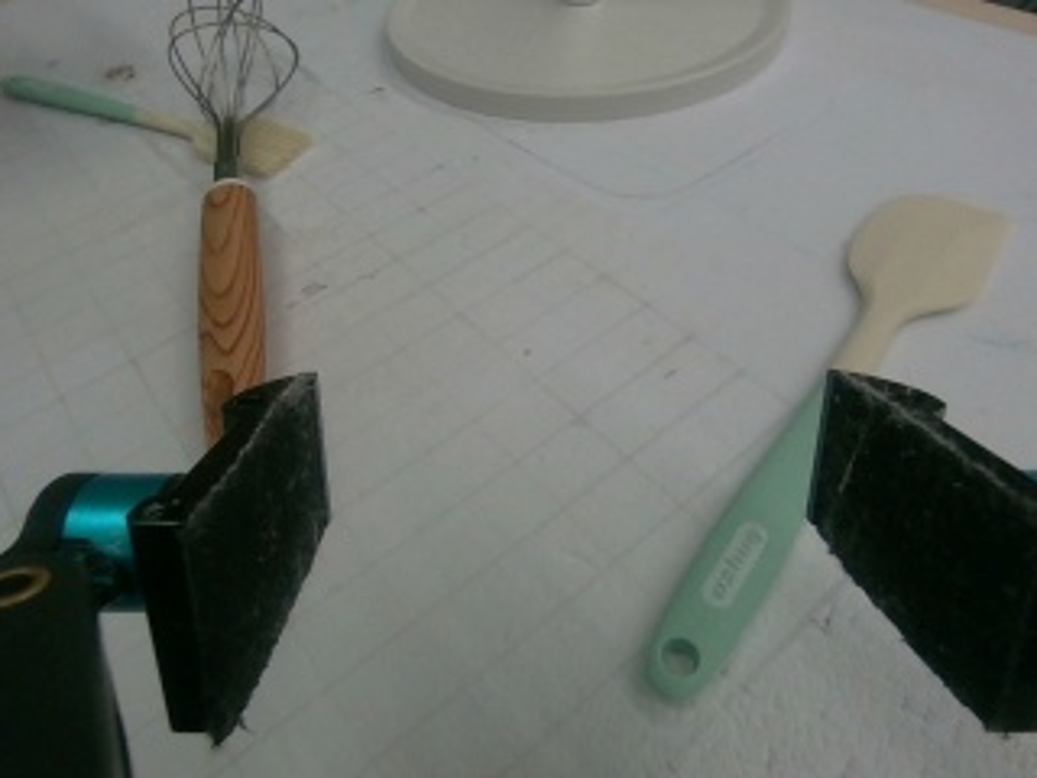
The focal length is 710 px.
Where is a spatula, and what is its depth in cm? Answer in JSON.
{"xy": [928, 241], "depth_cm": 24.1}
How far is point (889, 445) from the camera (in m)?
0.084
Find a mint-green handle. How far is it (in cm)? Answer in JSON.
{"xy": [740, 559], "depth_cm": 16.9}
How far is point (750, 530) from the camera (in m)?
0.174
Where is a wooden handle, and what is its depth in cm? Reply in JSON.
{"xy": [231, 264], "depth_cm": 23.2}
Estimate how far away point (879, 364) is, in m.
0.208
